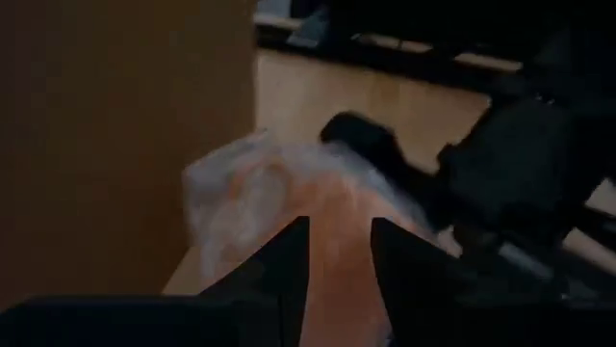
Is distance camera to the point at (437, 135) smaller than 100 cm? yep
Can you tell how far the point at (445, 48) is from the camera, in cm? 50.9 cm
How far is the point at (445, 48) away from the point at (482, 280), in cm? 53.6 cm
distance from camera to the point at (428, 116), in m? 0.445 m
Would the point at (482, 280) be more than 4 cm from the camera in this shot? yep
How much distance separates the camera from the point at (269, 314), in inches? 2.0 in
